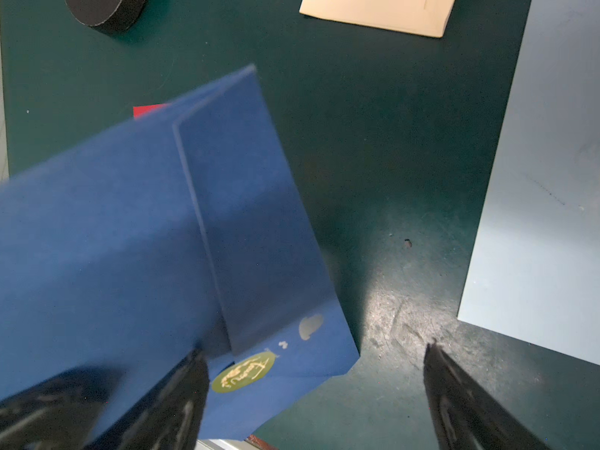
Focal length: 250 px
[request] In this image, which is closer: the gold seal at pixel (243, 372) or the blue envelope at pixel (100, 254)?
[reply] The blue envelope.
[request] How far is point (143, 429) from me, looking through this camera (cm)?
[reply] 7.1 centimeters.
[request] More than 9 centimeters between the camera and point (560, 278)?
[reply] Yes.
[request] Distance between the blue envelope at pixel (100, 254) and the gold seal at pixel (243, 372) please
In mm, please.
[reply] 89 millimeters.
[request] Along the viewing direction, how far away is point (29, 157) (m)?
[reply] 0.381 meters.
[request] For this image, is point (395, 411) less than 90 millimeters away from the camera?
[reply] No.
